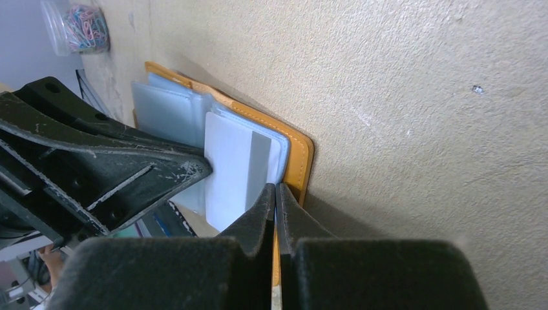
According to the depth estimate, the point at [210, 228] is 25.9 centimetres from the camera.
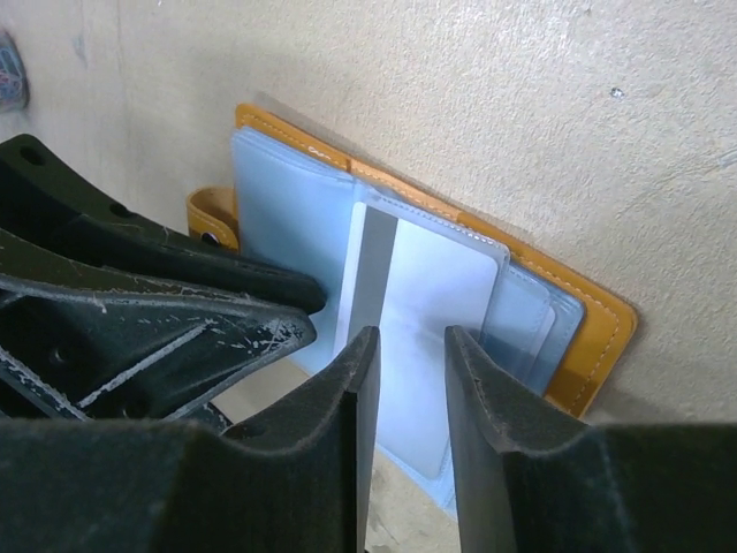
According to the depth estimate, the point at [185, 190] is 26.0 centimetres from the camera.
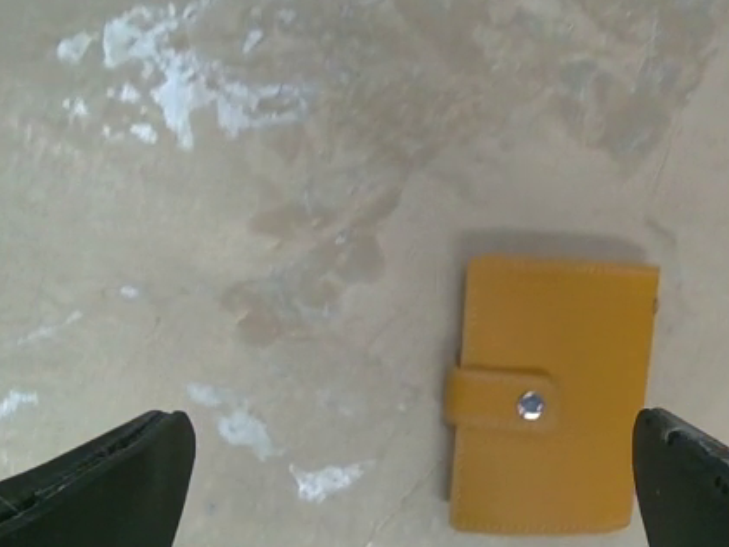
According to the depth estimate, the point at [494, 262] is 26.3 centimetres from the camera.
